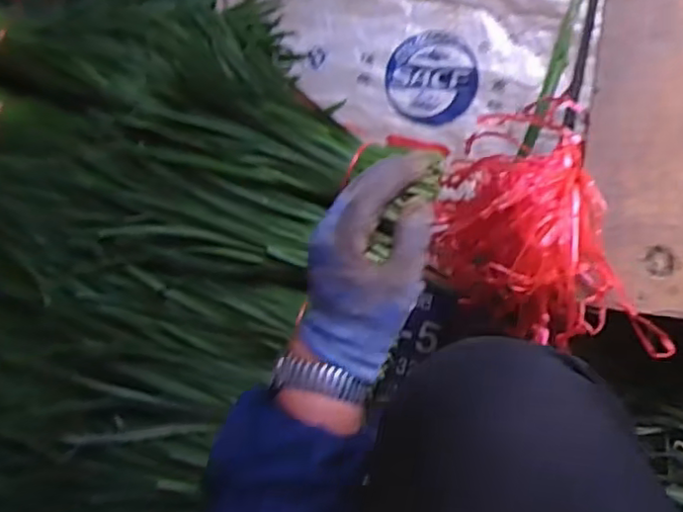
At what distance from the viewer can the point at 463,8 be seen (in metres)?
0.775

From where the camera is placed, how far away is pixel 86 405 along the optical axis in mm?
812

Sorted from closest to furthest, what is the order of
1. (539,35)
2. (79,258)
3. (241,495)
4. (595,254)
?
(241,495) < (595,254) < (539,35) < (79,258)

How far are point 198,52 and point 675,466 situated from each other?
715 millimetres

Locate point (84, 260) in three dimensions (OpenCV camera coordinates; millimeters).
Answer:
(-332, 6, 864)

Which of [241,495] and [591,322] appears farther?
[591,322]

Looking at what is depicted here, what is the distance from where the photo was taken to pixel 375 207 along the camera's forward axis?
0.413 metres

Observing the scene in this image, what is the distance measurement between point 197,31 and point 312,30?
15.0 centimetres

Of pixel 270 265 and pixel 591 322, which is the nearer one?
pixel 591 322

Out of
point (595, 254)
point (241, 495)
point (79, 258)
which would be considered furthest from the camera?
point (79, 258)

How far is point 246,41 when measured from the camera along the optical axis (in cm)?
82.8

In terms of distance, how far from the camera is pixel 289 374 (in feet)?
1.435

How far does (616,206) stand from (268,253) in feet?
1.307

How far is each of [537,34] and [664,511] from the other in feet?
1.920

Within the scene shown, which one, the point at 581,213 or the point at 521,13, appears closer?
the point at 581,213

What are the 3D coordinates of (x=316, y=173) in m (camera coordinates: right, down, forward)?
(-0.028, -0.097, 0.761)

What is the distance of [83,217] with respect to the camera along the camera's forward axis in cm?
79.0

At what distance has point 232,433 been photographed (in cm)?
43.7

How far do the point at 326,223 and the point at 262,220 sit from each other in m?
0.347

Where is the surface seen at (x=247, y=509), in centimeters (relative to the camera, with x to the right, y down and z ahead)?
(-5.8, 15.8, 40.9)

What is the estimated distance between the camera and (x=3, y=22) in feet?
2.846

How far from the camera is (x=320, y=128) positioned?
75.4 cm

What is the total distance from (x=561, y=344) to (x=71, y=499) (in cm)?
63.6
